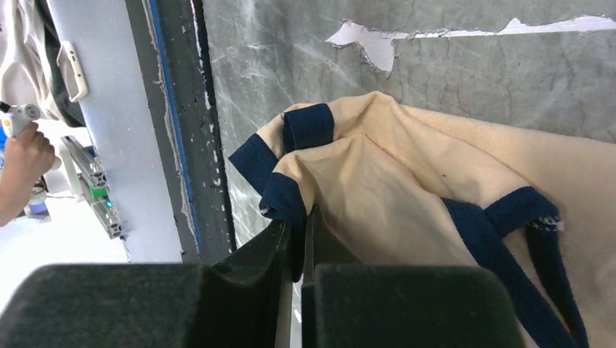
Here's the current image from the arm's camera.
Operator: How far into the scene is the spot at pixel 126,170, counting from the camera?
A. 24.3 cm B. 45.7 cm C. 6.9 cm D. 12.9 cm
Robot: B
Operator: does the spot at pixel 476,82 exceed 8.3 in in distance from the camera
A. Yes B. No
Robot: B
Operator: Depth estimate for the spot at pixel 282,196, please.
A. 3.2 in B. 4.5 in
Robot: B
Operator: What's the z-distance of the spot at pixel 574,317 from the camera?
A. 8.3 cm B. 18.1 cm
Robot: A
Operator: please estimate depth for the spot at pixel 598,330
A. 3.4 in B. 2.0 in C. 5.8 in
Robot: A
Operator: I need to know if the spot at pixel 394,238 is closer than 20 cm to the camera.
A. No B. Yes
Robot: B
